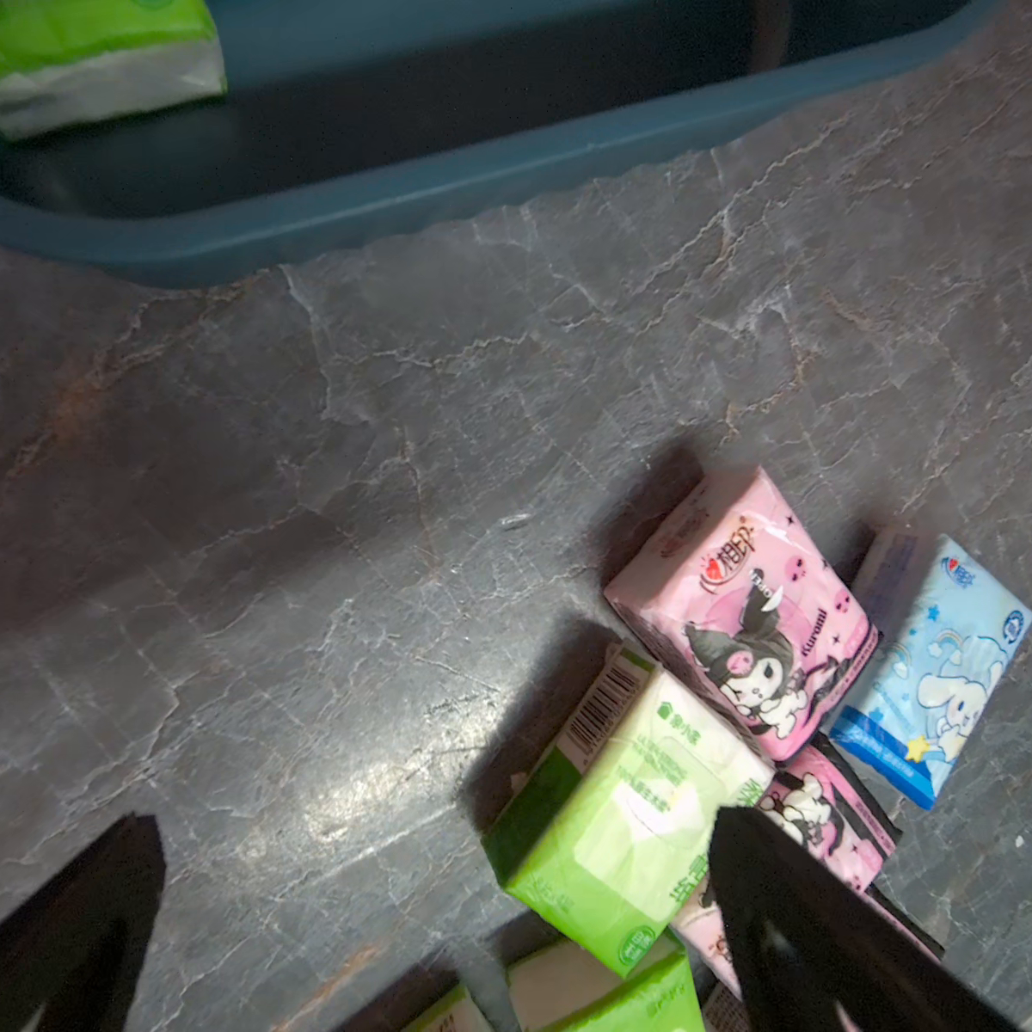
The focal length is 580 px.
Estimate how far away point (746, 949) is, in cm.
8.7
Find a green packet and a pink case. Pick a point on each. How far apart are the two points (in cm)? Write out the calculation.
Green packet: at (596, 844), depth ~ 16.0 cm
Pink case: at (734, 599), depth ~ 16.5 cm
Gap in the image plane ~ 7.4 cm
Depth gap = 16.5 - 16.0 = 0.5 cm
Total distance = sqrt(gap in the image plane**2 + depth gap**2) = sqrt(7.4**2 + 0.5**2) = 7.4 cm
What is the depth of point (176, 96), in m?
0.14
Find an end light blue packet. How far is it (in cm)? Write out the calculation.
Location: (952, 621)
Edge pixels: (859, 757), (968, 555)
Apparent size = sqrt((968 - 859)**2 + (757 - 555)**2) = 230 px
Physical size ~ 7.1 cm
Depth = focal length * physical size / apparent size = 580 * 7.1 / 230 = 17.9 cm
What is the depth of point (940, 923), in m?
0.24
